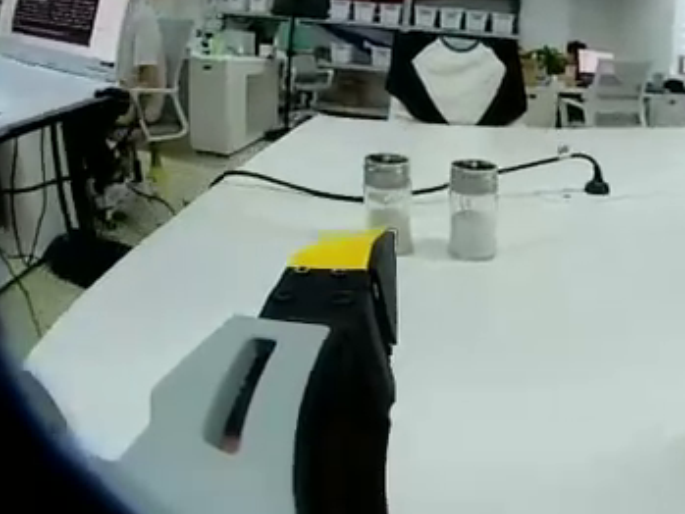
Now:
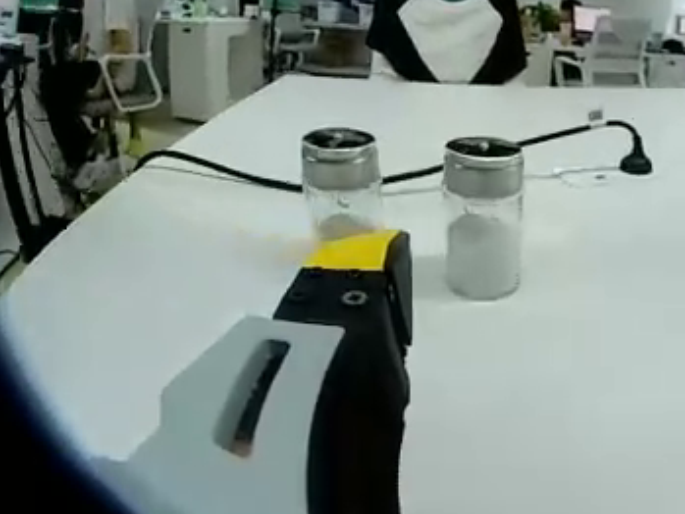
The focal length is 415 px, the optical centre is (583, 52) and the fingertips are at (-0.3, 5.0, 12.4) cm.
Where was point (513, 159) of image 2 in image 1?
[489, 175]
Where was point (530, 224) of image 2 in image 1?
[510, 234]
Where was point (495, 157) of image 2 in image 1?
[483, 170]
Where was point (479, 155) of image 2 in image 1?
[473, 169]
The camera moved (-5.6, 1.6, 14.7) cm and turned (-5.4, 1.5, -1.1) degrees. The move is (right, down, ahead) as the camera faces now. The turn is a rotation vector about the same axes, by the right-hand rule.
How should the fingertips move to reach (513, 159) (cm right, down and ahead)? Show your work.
Match in image 1: (489, 175)
Lens distortion: too large to triangulate
Estimated depth: about 21.1 cm
Right of the camera: about -3.7 cm
Down from the camera: about 5.6 cm
Offset = (right, down, depth) - fingertips = (-3.7, 5.6, 21.1) - (-0.3, 5.0, 12.4) = (-3.4, 0.6, 8.7) cm
Is that point where the fingertips would close? no
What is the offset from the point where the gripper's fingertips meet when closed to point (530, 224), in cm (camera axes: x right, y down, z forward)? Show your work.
Match in image 1: (510, 234)
Lens distortion: too large to triangulate
Estimated depth: about 30.3 cm
Right of the camera: about -4.1 cm
Down from the camera: about 13.4 cm
Offset = (right, down, depth) - fingertips = (-4.1, 13.4, 30.3) - (-0.3, 5.0, 12.4) = (-3.8, 8.4, 17.9) cm
Is that point where the fingertips would close? no
